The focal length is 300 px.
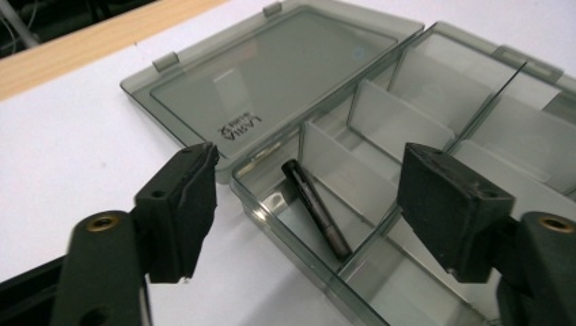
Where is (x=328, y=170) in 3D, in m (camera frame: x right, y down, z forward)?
(0.022, 0.004, 0.165)

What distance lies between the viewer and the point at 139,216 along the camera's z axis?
73mm

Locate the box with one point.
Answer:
(258, 197)

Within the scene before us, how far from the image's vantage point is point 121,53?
0.254m

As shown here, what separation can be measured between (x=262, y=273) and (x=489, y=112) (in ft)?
0.529

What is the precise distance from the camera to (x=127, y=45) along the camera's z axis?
26.0 cm

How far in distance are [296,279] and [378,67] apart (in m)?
0.135

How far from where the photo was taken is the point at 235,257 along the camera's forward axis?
15.5 centimetres

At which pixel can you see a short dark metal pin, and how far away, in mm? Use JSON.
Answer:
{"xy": [315, 207], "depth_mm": 163}

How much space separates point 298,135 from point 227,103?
0.240 ft

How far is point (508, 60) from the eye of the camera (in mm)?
199

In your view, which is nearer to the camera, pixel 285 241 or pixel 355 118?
pixel 285 241

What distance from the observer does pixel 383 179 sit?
135mm

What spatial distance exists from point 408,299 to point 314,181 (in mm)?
79

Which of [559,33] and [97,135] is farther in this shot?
[559,33]

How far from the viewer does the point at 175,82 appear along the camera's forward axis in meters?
0.221

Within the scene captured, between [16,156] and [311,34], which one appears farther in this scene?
[311,34]

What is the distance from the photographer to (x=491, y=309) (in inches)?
4.94

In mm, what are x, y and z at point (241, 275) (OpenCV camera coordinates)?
(-24, 57, 150)
